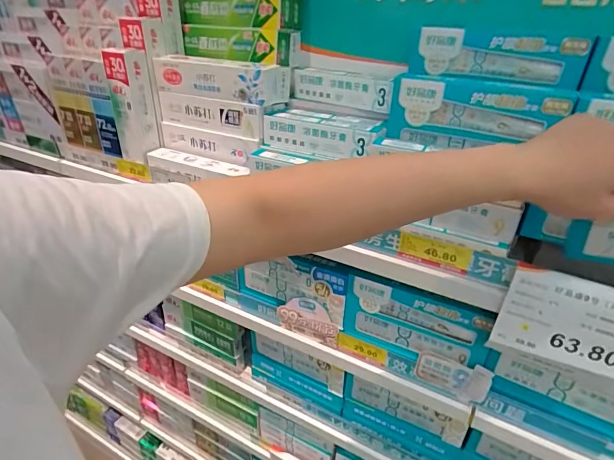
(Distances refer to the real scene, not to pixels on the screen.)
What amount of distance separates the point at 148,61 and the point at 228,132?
196 millimetres

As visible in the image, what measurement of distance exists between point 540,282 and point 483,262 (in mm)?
66

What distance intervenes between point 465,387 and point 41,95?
0.97m

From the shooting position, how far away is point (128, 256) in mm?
275

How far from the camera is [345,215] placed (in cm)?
38.9

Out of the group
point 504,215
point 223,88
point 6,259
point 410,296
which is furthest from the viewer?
point 223,88

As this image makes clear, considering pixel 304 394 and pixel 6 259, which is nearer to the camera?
pixel 6 259

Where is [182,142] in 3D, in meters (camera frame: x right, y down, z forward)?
(-0.241, -0.168, 0.756)

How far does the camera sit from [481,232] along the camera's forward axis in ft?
1.69

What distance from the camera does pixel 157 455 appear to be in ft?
4.28

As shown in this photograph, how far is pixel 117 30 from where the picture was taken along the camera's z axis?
0.72 meters

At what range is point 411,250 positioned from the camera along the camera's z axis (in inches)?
21.54

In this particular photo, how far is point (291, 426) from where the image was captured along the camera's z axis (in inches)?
36.16

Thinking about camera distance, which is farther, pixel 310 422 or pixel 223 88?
pixel 310 422

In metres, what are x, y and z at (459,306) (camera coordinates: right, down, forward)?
(0.213, 0.108, 0.558)

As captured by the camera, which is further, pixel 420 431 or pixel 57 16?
pixel 57 16

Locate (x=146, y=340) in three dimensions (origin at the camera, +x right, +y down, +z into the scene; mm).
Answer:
(-418, 287, 1004)

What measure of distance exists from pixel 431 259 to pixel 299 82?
393 millimetres

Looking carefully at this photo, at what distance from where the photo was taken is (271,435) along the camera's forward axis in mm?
968

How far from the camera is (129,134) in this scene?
73.9 cm

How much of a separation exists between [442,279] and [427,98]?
25.3 centimetres

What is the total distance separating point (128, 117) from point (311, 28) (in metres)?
0.37

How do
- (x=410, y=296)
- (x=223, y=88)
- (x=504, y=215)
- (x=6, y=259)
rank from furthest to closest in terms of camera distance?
(x=223, y=88), (x=410, y=296), (x=504, y=215), (x=6, y=259)
